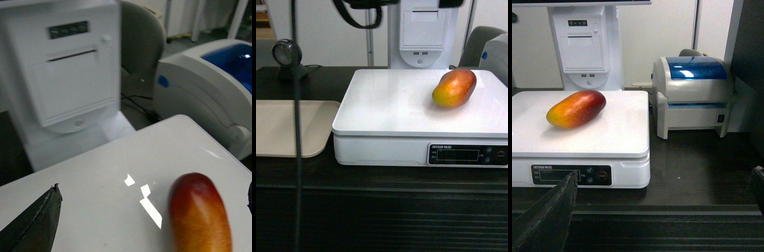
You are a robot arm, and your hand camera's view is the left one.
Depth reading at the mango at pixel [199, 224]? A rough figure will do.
222 millimetres

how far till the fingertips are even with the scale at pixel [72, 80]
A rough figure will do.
227 millimetres

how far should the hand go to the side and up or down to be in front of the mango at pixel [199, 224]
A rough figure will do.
55 millimetres to the right, 114 millimetres down

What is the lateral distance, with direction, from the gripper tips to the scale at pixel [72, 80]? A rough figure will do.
87 millimetres to the left

